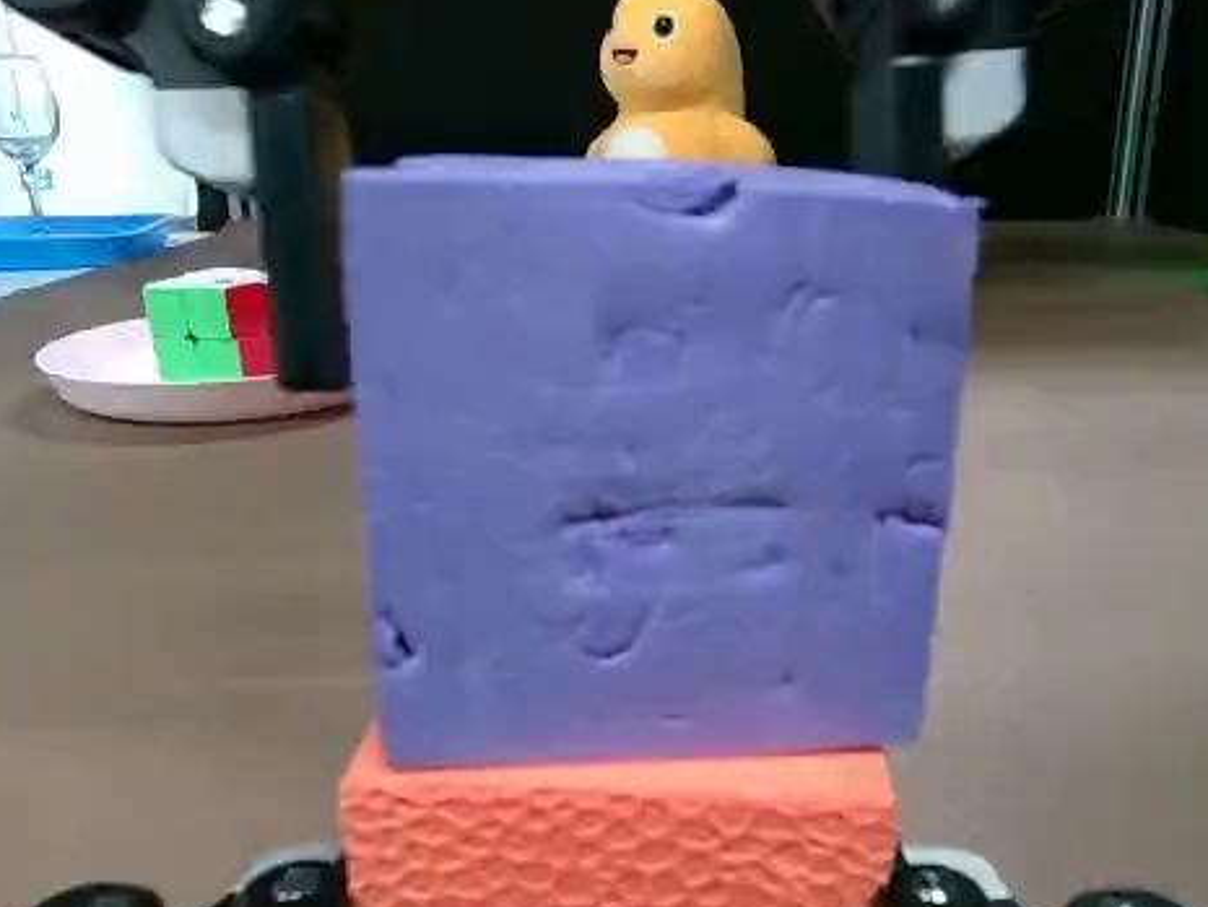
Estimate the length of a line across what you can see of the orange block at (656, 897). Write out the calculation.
Actual size ≈ 5.4 cm
Opposite edges: (349, 897), (876, 897)
Size in pixels = 876 − 349 = 527 px
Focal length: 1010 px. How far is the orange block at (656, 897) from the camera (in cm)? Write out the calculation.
Distance = focal length × actual size / size in pixels = 1010 × 5.4 / 527 = 10.3 cm
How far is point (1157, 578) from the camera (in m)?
0.296
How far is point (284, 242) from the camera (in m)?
0.148
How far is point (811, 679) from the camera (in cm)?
10.0
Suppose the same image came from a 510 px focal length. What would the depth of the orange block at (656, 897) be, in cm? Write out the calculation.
Distance = focal length × actual size / size in pixels = 510 × 5.4 / 527 = 5.2 cm
